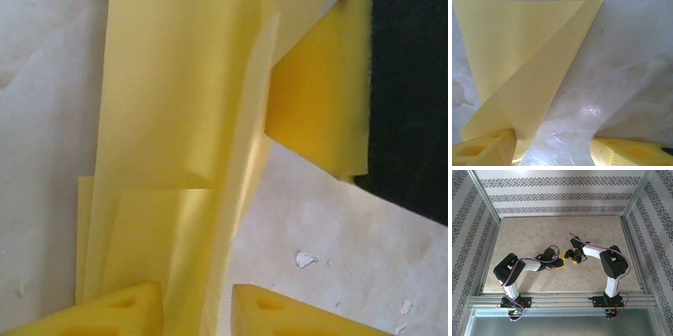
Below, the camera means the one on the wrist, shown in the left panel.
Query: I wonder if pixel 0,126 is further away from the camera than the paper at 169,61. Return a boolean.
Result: false
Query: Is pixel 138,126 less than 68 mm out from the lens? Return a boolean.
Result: false
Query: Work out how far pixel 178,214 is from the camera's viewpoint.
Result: 9.8 cm
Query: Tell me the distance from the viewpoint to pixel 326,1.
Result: 13.9 cm
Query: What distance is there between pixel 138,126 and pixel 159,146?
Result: 0.7 cm
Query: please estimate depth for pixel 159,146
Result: 9.6 cm
